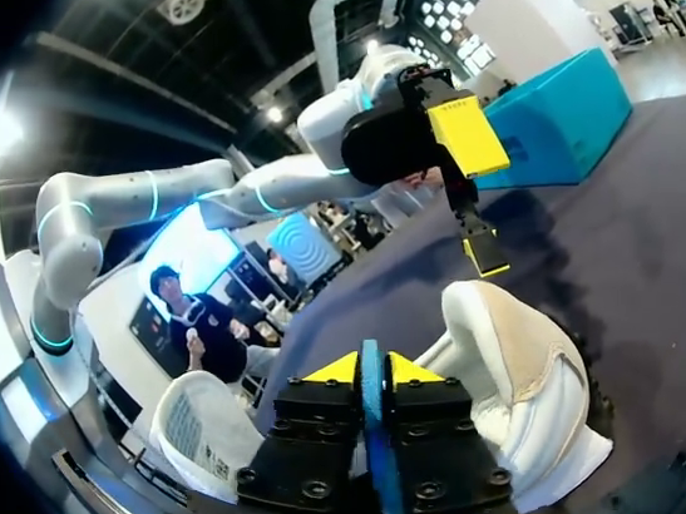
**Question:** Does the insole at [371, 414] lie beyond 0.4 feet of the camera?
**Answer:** no

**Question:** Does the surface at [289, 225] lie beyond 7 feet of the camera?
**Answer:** yes

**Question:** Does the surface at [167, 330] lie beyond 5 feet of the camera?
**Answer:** yes

